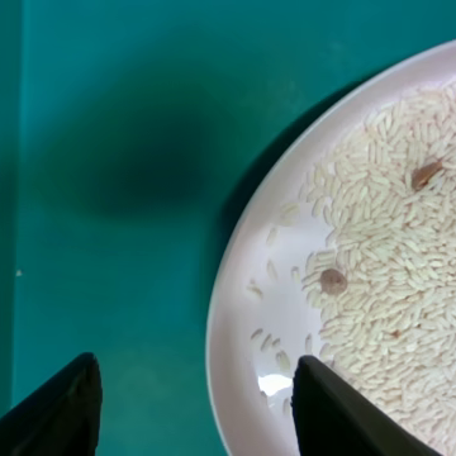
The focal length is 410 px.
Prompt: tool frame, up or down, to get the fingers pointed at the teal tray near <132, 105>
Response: Move up.

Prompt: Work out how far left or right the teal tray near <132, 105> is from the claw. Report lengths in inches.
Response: Just about 0.8 inches left.

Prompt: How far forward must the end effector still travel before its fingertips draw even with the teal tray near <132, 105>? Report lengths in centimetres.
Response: I'd say 6.8 centimetres.

